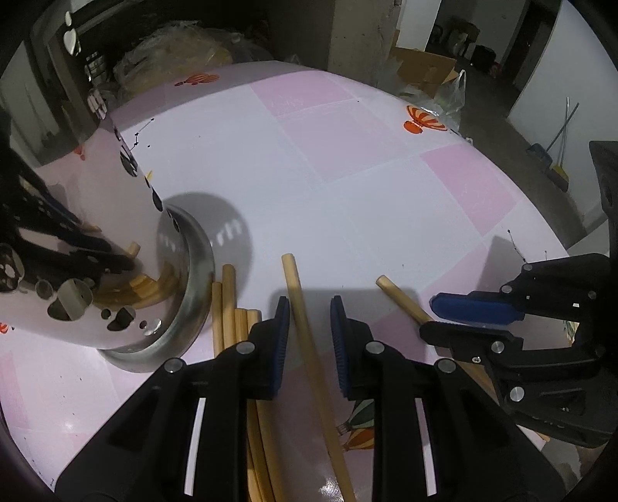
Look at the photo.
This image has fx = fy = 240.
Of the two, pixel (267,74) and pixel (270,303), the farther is pixel (267,74).
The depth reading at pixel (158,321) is 9.7 centimetres.
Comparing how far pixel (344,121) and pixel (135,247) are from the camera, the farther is pixel (344,121).
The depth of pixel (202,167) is 17.0 centimetres.
